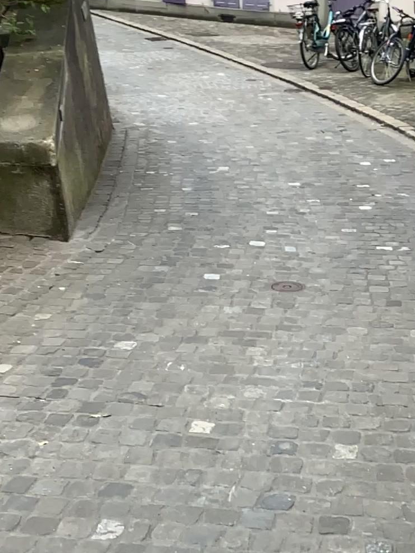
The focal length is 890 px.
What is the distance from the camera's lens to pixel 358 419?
315 centimetres

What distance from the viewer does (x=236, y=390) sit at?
3.40 metres

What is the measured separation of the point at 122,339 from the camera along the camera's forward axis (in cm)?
390

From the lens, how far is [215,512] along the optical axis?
103 inches

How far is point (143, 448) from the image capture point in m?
2.98

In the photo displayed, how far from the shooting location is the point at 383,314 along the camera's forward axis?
416 centimetres

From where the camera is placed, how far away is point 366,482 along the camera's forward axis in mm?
2733

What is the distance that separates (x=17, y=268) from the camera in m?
4.92
